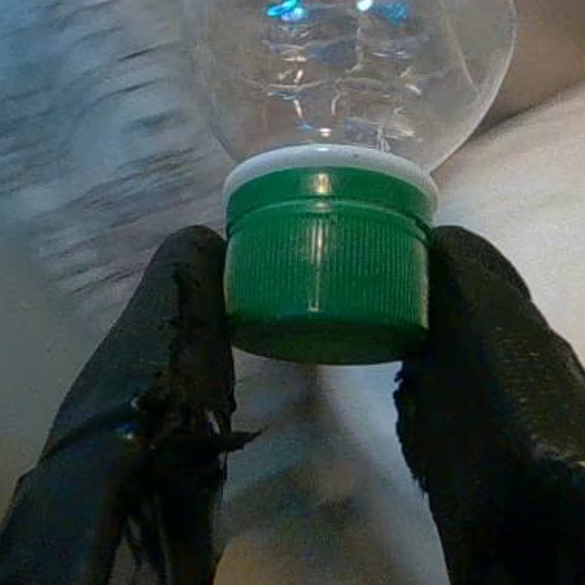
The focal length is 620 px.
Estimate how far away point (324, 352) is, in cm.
8.3
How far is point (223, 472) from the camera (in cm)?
7.4
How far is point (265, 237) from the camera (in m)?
0.08
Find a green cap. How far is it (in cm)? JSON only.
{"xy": [327, 257], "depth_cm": 7.5}
